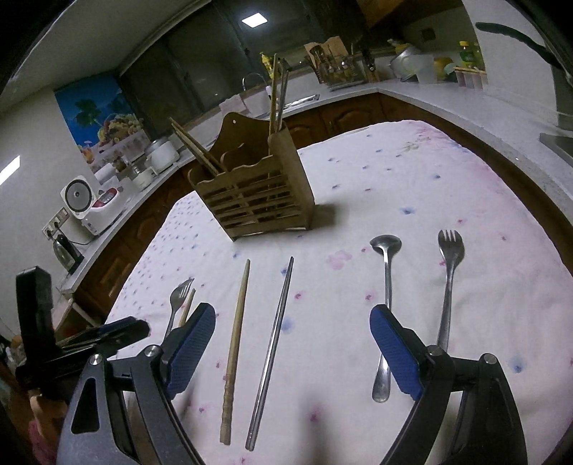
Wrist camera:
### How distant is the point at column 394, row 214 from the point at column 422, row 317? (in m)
0.146m

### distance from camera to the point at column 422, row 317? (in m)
0.157m

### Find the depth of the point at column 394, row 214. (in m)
0.259m

